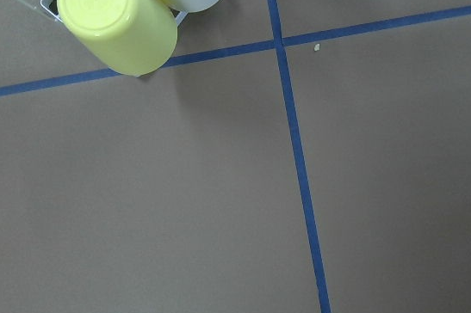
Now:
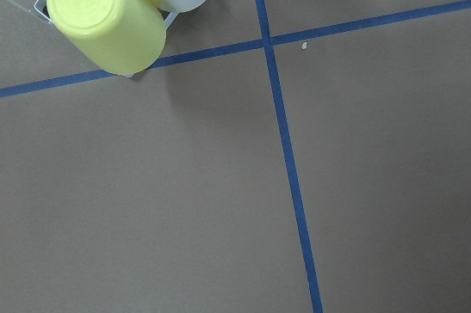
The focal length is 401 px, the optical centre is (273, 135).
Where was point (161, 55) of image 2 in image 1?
[171, 55]
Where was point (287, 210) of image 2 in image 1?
[296, 214]
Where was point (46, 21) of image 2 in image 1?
[53, 18]
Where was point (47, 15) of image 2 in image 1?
[55, 14]
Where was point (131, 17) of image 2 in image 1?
[143, 18]
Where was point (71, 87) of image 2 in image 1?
[78, 86]
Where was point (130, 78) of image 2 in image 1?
[138, 78]
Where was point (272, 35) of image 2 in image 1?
[284, 36]
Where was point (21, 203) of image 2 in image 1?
[26, 203]
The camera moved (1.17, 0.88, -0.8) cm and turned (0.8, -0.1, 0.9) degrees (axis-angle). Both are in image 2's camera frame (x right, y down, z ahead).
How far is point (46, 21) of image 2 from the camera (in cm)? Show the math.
In image 1: (53, 18)
Lens distortion: small
Without the rotation = (53, 18) rotated by (-0.8, 0.1, -0.9) degrees = (53, 28)
Parallax in x = 53 - 46 = 7 px, too small to triangulate
Depth by eye ~ 44.1 cm
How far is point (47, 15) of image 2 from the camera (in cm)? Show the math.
In image 1: (55, 14)
Lens distortion: small
Without the rotation = (55, 14) rotated by (-0.8, 0.1, -0.9) degrees = (55, 24)
Parallax in y = 24 - 15 = 9 px, too small to triangulate
Depth by eye ~ 44.0 cm
